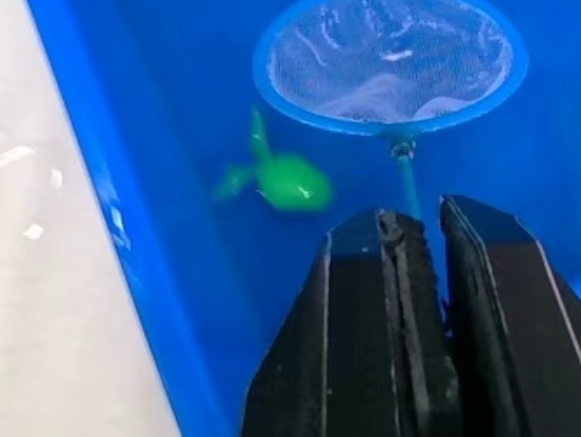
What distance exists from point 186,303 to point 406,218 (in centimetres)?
9.1

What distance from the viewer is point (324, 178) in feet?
0.685

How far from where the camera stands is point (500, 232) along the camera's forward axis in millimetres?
75

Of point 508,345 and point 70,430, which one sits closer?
point 508,345

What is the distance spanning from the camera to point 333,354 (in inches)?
2.50

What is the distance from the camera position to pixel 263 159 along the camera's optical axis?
8.50 inches

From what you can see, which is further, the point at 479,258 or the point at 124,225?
the point at 124,225

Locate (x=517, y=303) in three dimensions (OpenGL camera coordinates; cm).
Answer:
(2.2, -0.8, -6.5)

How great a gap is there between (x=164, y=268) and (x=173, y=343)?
2.0cm

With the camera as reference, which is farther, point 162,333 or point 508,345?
point 162,333

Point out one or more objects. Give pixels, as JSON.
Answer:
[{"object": "net", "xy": [390, 54]}]

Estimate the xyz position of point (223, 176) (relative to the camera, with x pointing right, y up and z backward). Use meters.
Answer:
(-0.021, 0.014, -0.230)

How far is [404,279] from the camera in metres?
0.074

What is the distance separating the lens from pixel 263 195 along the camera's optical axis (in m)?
0.216

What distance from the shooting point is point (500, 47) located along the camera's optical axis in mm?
189

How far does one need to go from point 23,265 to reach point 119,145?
11.6 centimetres

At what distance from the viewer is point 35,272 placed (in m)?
0.278

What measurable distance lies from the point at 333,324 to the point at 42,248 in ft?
0.773
